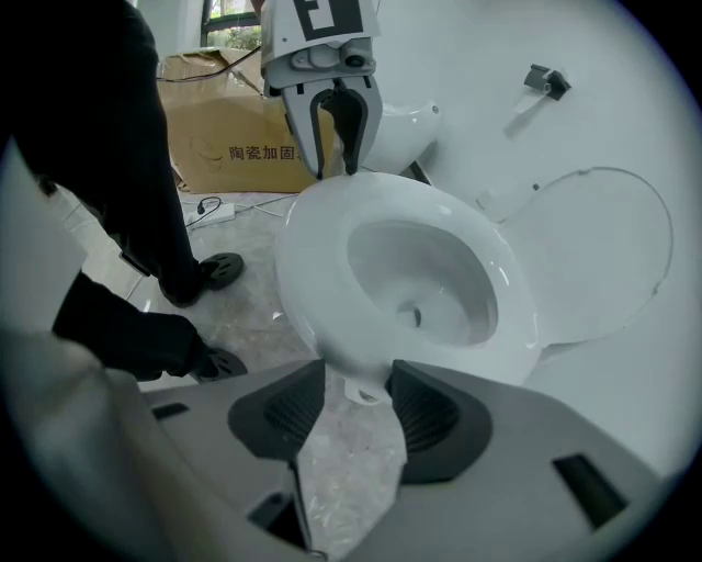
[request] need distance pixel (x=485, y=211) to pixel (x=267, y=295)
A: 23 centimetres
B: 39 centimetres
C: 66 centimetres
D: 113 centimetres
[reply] D
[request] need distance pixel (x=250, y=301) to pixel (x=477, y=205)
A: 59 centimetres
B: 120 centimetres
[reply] B
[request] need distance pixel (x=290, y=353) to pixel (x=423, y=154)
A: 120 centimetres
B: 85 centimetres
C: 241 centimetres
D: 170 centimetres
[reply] D
